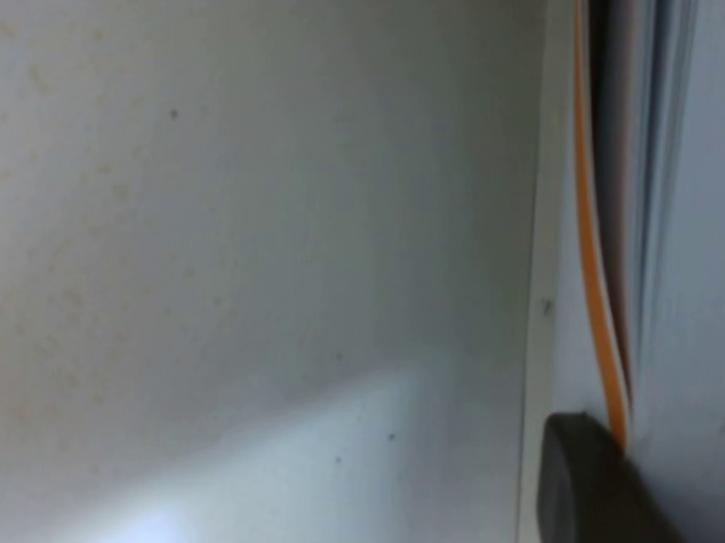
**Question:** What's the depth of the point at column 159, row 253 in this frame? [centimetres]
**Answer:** about 13 cm

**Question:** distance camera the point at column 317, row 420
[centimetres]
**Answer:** about 15 cm

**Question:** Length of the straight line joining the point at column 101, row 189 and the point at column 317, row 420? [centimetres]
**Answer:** about 7 cm

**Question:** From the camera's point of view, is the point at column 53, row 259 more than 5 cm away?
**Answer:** yes

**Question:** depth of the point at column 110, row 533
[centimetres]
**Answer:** about 12 cm

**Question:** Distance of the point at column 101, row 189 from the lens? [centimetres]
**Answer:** about 12 cm

